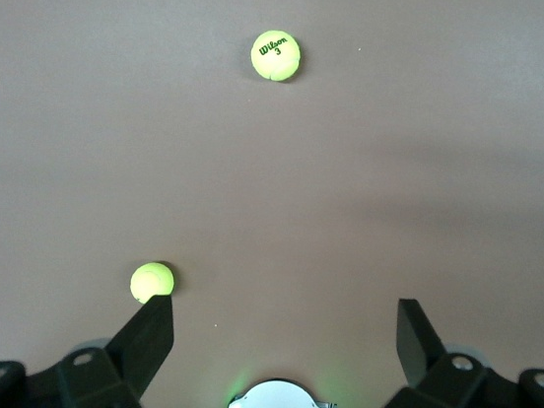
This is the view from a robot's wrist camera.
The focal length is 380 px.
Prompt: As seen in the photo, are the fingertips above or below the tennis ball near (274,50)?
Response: below

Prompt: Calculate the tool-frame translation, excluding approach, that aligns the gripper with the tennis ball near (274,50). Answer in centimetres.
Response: 3.8 cm to the left, 20.1 cm up

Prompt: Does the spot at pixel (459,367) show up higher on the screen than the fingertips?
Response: no

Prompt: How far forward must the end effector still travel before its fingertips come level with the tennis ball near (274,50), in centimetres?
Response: 37.7 cm

